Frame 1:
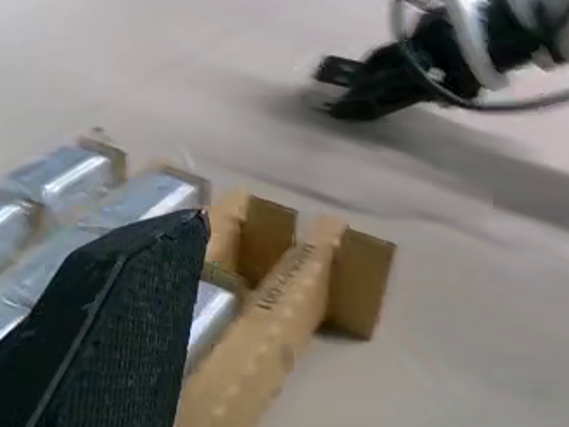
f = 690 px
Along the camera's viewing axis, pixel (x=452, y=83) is 412 mm out.
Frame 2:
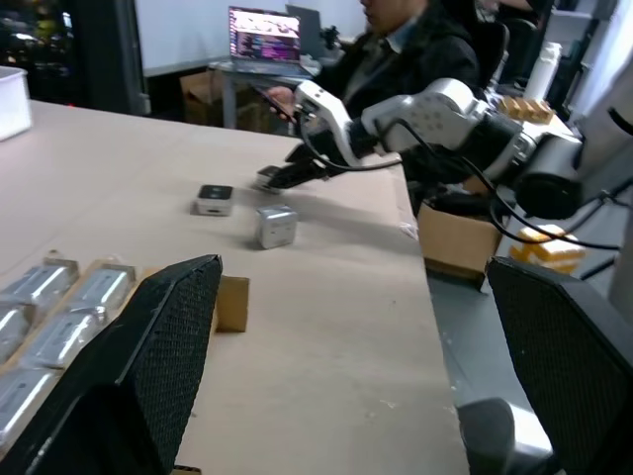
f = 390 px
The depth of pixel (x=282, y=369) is 283 mm.
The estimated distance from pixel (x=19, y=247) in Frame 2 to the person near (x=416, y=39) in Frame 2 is 902 mm.
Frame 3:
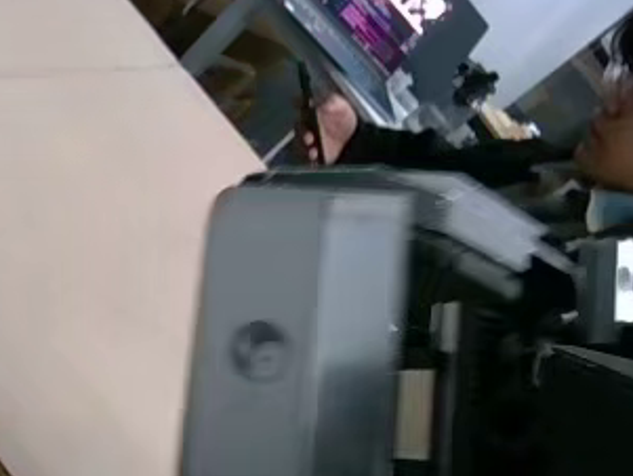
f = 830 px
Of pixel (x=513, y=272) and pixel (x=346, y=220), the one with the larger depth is pixel (x=513, y=272).
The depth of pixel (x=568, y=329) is 155 mm.
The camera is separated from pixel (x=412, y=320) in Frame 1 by 303 mm.
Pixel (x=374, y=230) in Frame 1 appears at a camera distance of 356 mm.
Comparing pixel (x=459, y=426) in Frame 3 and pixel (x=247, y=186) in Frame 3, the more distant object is pixel (x=459, y=426) in Frame 3.
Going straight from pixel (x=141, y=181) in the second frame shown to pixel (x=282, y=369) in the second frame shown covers 356 mm.
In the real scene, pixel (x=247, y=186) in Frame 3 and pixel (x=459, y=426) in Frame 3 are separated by 59 mm, point to point.
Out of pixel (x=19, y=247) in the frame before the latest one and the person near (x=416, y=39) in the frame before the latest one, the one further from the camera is the person near (x=416, y=39) in the frame before the latest one.
